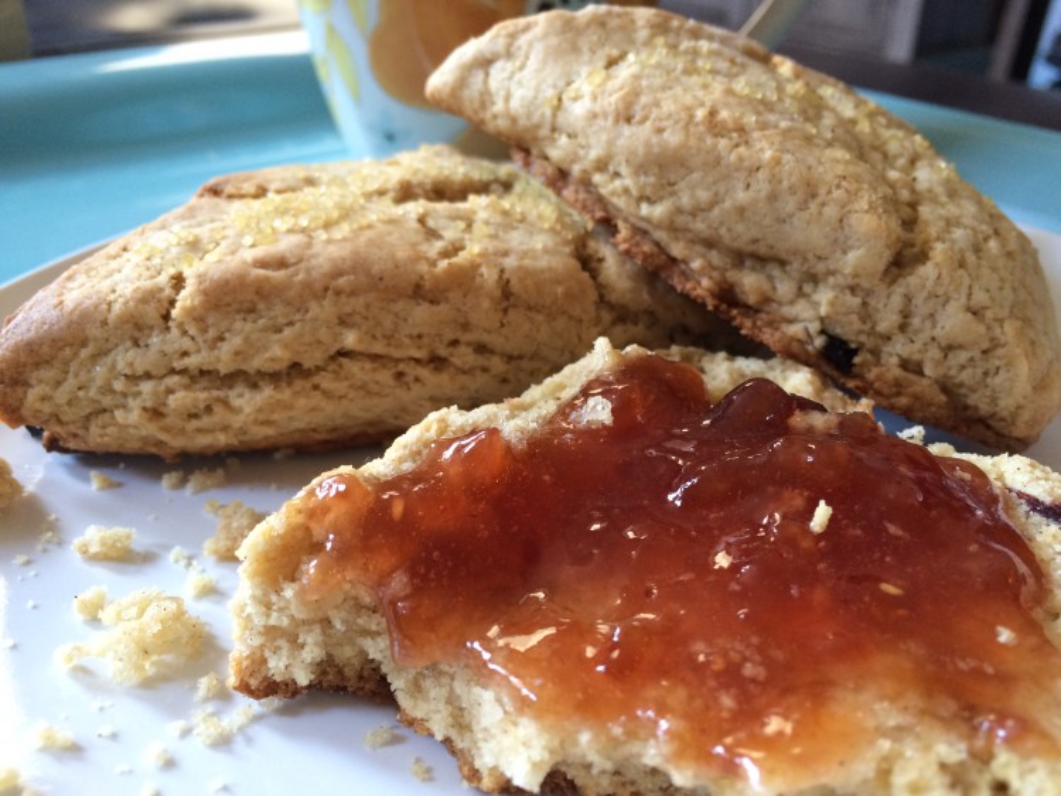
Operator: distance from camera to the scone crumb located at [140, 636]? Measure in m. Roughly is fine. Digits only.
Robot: 0.15
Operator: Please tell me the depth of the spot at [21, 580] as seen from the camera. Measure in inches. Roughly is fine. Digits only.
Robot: 6
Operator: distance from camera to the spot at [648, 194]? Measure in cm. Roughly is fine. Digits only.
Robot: 17
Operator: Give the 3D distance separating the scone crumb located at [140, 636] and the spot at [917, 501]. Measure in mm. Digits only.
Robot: 80
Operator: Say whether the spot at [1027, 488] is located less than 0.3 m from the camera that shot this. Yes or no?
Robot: Yes
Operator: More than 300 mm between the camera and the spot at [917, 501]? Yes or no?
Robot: No
